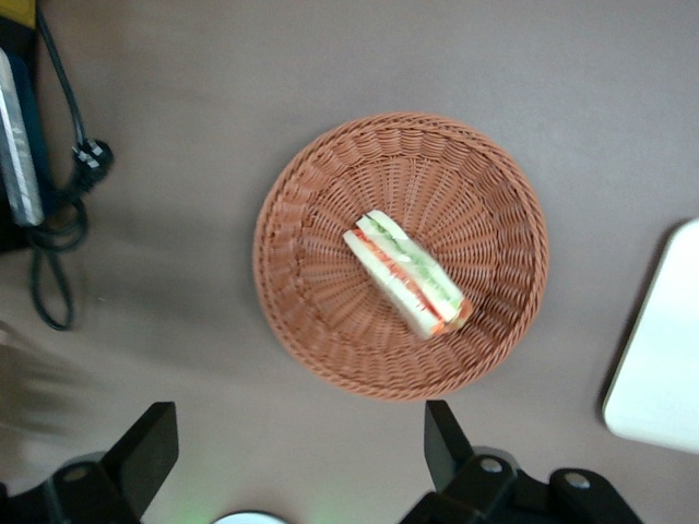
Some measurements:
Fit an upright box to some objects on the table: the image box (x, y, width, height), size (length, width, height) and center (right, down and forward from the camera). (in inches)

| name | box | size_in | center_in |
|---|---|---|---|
| black power cord | [27, 5, 87, 326] | [12.9, 3.8, 1.1] | [-12.0, -3.4, 18.1] |

